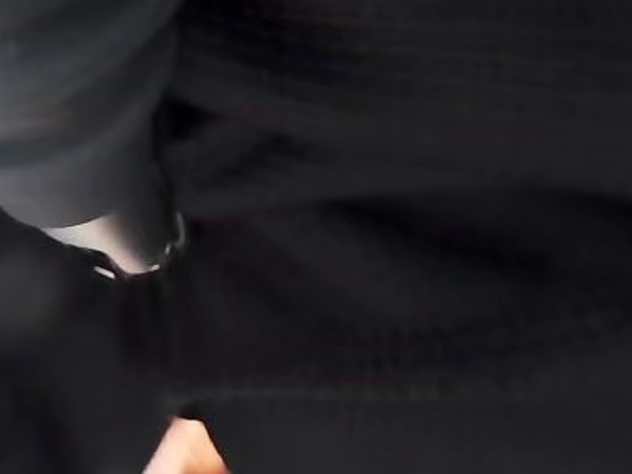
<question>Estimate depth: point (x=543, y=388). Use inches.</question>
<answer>3.6 inches</answer>
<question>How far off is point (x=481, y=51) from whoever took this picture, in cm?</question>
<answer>6.6 centimeters</answer>
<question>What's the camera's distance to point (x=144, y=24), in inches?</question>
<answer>2.3 inches</answer>
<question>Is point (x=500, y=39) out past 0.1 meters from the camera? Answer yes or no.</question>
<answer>no</answer>
